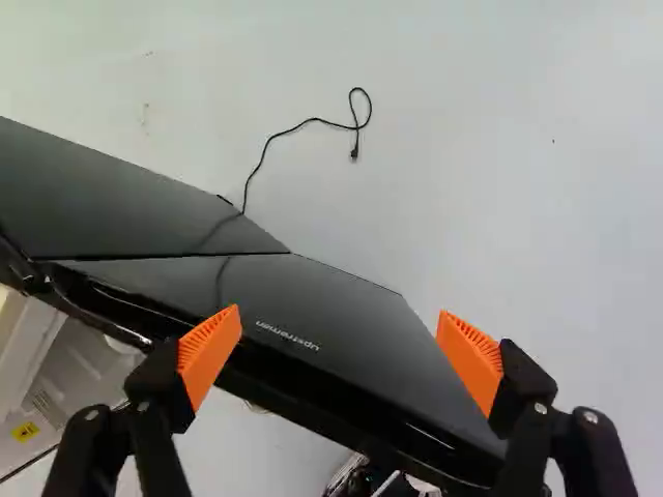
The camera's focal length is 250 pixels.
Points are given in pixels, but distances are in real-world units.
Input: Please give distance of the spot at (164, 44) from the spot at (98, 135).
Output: 511 mm
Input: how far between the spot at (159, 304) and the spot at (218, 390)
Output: 1015 mm
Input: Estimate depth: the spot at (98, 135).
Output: 1116 mm
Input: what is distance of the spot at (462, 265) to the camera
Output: 951 mm
